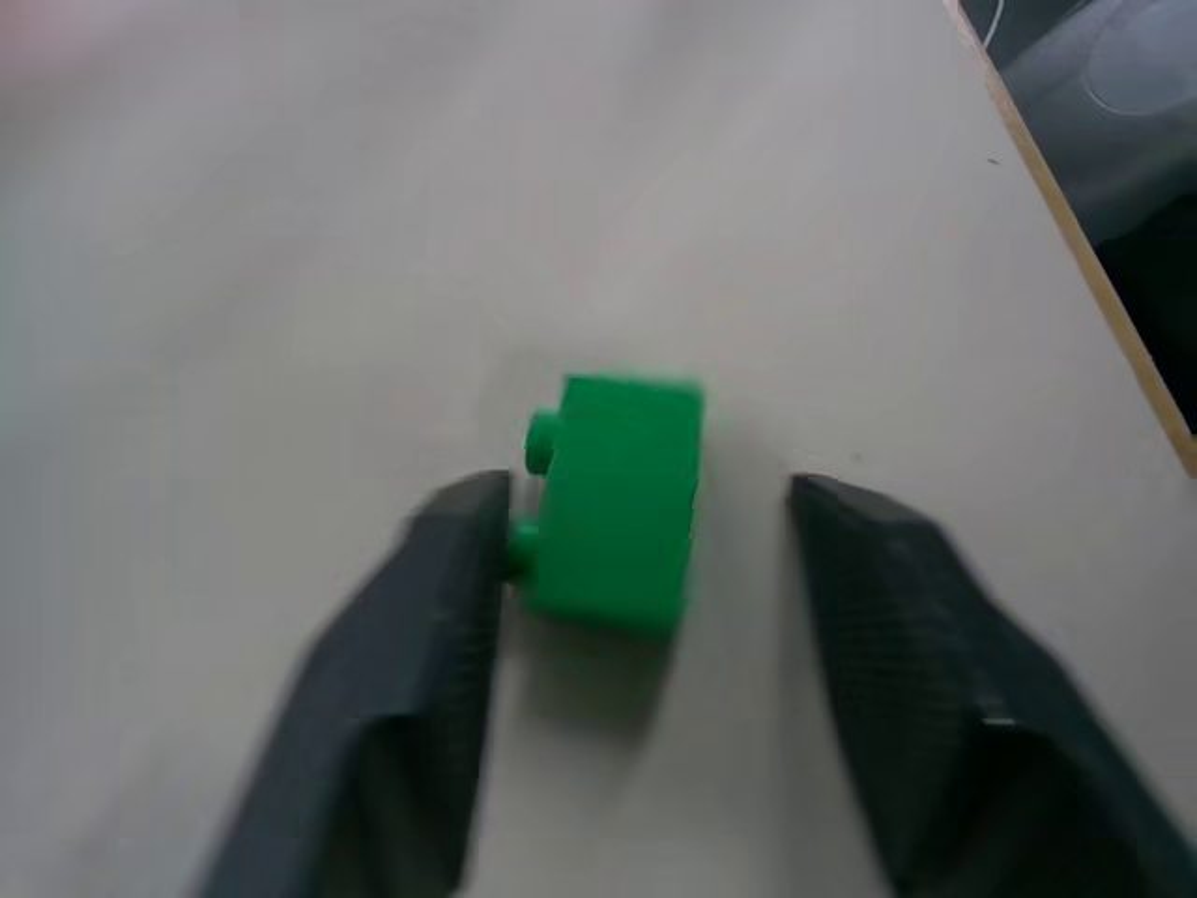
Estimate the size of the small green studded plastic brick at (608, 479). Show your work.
True span ≈ 3.4 cm
Endpoints: (591, 620), (621, 377)
Span in pixels = √((621 − 591)² + (620 − 377)²) = 245 px
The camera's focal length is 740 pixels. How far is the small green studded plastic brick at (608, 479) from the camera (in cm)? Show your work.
Depth = focal length × true span ÷ span in pixels = 740 × 3.4 ÷ 245 = 10.3 cm
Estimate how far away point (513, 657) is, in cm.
9.5
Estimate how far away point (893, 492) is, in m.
0.100
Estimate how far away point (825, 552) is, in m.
0.094
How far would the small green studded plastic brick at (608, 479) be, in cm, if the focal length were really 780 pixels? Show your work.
Depth = focal length × true span ÷ span in pixels = 780 × 3.4 ÷ 245 = 10.8 cm
